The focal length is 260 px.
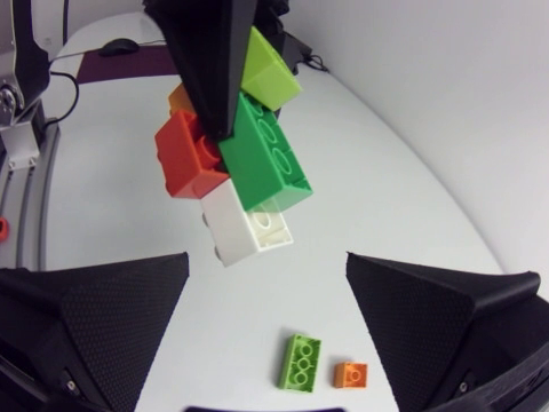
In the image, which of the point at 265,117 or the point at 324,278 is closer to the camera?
the point at 265,117

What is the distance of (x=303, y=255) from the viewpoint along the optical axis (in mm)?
344

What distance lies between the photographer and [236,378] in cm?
22.0

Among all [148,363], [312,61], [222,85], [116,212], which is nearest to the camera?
[148,363]

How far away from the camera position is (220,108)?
0.314 ft

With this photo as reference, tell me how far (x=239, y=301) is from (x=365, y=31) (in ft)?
3.013

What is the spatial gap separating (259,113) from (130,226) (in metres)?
0.256

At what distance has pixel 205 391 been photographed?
20.1cm

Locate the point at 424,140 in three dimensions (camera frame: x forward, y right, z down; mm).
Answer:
(667, 450, -191)

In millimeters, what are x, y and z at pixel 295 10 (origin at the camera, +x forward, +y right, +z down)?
(978, 104, -920)

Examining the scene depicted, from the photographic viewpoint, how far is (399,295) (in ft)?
0.225

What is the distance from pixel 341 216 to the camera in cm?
41.4

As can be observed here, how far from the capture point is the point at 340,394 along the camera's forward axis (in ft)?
0.764

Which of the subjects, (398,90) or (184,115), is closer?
(184,115)

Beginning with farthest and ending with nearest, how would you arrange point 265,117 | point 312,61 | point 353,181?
1. point 312,61
2. point 353,181
3. point 265,117

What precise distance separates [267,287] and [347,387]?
0.496 feet

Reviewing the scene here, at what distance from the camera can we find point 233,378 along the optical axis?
8.64 inches

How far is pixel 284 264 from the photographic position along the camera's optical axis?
32.6 cm

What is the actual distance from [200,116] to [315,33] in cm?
110.3

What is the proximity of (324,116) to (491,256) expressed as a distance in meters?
0.596

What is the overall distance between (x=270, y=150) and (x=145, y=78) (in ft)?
1.879

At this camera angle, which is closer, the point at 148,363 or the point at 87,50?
the point at 148,363

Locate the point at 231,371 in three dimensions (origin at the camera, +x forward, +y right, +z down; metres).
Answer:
(0.224, -0.043, 0.169)
